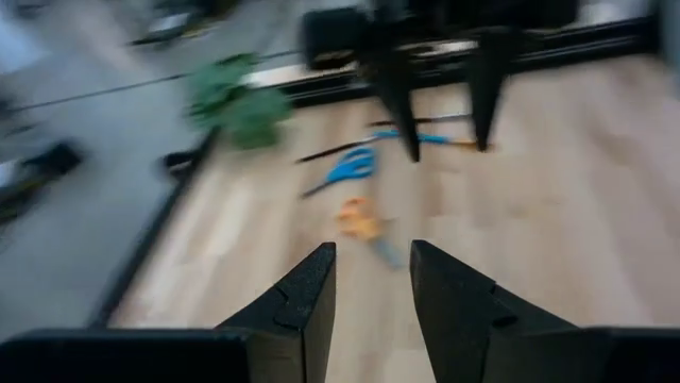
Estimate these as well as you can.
how much further forward from the fingertips to the orange scissors located at (359, 223)
Measure in inches. Tell me briefly.
Roughly 11.6 inches ahead of the tips.

What is the separation between the fingertips and the blue scissors located at (355, 166)? Measure in inches. Tell me briefly.
Close to 15.7 inches.

